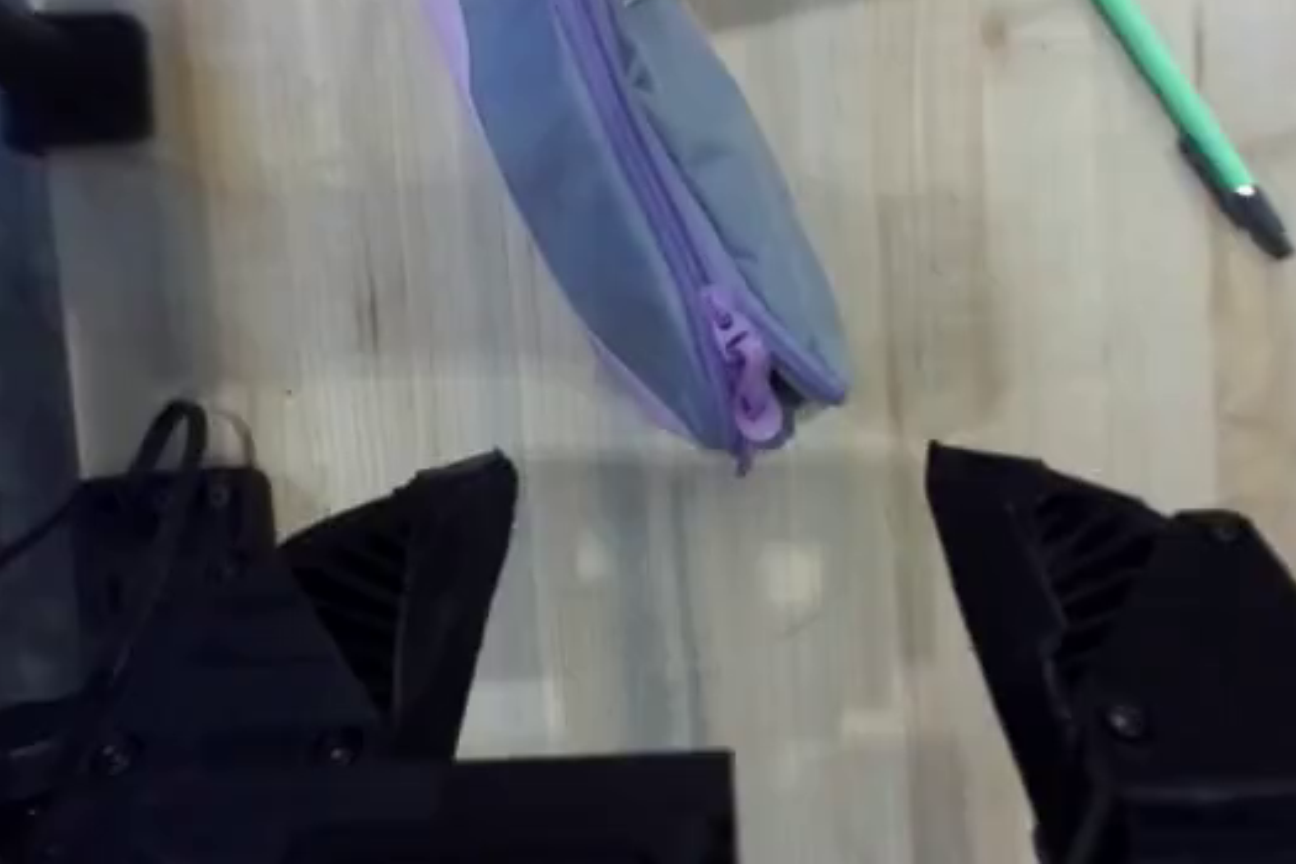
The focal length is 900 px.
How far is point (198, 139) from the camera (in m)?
0.34
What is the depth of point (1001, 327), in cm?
36.6
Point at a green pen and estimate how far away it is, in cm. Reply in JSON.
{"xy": [1208, 149], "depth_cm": 36.0}
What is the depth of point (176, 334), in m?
0.34
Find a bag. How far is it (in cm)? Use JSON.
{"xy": [638, 164], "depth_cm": 25.6}
